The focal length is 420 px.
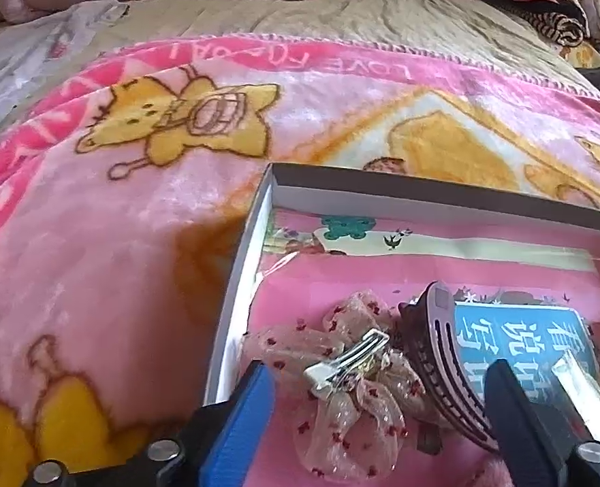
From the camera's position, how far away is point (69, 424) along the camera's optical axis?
0.177 meters

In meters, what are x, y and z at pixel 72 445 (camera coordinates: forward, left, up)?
(0.169, 0.118, -0.095)

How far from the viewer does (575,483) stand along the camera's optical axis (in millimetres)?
59

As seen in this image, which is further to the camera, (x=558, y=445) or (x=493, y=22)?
(x=493, y=22)

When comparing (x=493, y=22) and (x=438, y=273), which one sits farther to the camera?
(x=493, y=22)

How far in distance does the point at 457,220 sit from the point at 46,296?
0.940ft

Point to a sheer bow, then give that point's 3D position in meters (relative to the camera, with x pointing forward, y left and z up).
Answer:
(350,399), at (0.170, -0.020, -0.067)

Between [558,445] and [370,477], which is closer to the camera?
[558,445]

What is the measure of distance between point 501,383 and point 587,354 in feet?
0.578

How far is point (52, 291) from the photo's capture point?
23.5cm

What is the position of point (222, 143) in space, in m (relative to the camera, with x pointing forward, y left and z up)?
(0.366, 0.071, 0.089)

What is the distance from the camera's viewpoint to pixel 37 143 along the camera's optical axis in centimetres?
36.6

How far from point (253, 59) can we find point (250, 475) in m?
0.486

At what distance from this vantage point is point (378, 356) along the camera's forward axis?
0.604ft

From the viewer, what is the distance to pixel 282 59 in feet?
1.735

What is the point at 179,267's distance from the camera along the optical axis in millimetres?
260

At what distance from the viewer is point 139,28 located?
29.44 inches

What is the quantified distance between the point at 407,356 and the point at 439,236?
0.120 metres
